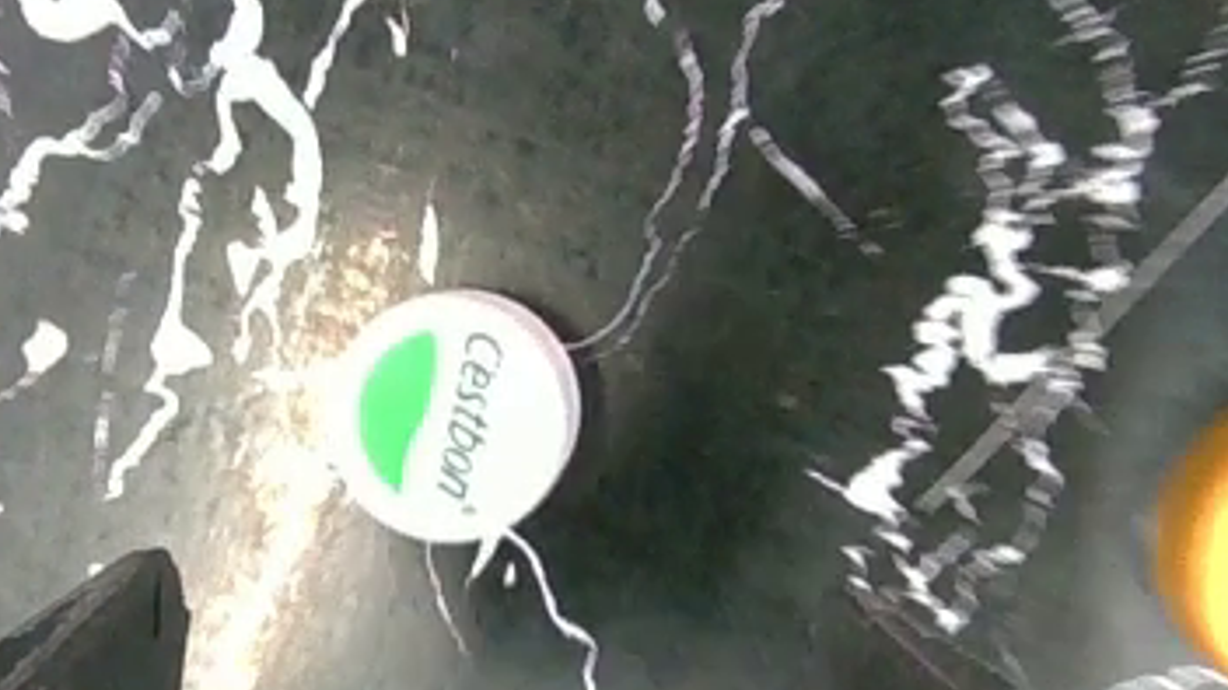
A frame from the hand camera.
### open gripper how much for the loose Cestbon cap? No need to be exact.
3 cm

